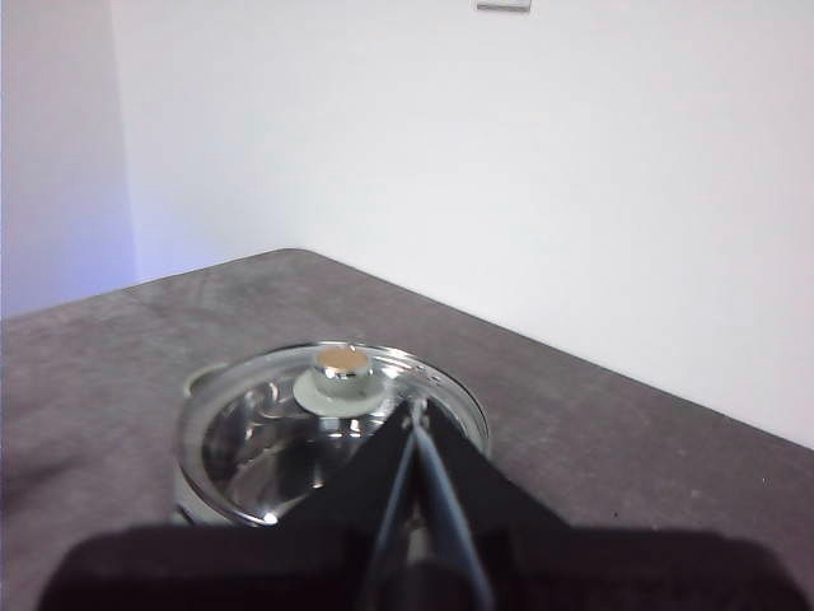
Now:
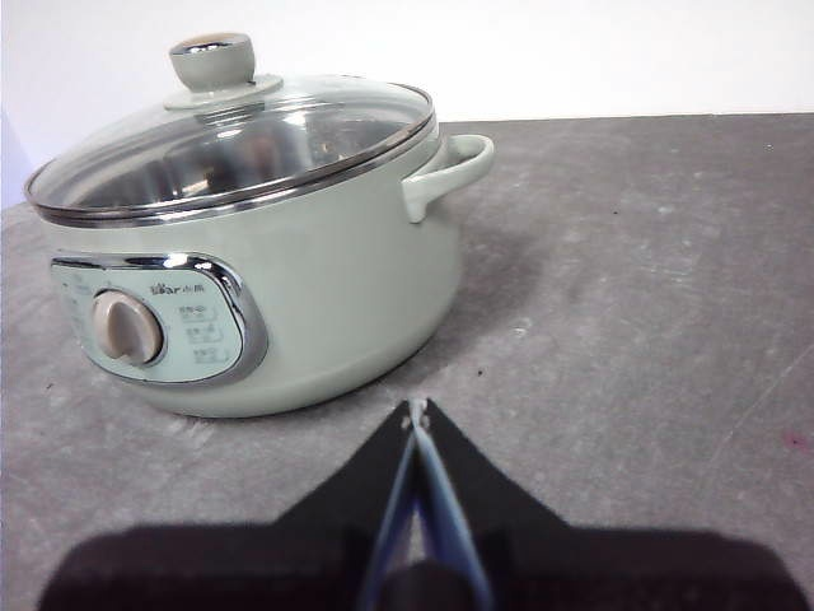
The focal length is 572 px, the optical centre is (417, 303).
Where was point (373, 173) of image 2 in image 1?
hidden
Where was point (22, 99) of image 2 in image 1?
[142, 162]
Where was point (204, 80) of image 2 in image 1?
[329, 390]
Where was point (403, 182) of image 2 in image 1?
hidden
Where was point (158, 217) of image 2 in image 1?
hidden
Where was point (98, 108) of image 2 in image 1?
[206, 197]
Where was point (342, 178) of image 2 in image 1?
hidden
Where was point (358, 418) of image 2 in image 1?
out of view
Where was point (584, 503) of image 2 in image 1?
out of view
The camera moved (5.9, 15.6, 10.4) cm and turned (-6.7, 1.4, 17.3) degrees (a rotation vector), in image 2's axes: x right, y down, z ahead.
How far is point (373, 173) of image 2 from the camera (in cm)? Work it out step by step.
In image 1: hidden, so can't triangulate
Depth by eye ≈ 28.3 cm
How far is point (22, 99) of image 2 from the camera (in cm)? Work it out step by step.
In image 1: (142, 162)
Lens distortion: small
With the camera's turn undone = (142, 162) rotated by (6.7, -1.4, -17.3) degrees = (76, 183)
Disparity in y = 183 − 99 = 84 px
Pixels from centre = 183 − 303 = -120 px
Depth = (focal length × move down − pixels from centre × move ahead) / disparity = (572 × 15.6 − (-120) × 10.4) / 84 = (8923.2 − (-1248)) / 84 = 10171.2 / 84 = 121.1 cm
